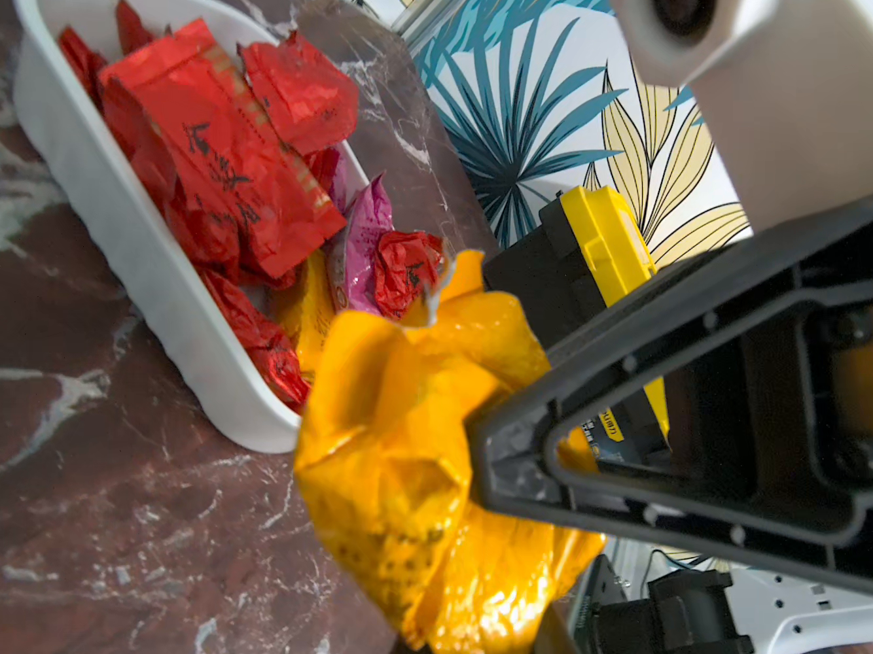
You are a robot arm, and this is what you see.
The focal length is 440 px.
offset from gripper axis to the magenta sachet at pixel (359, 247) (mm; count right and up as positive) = (-74, 26)
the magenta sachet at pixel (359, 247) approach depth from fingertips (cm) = 21.0
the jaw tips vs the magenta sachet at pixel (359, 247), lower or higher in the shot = lower
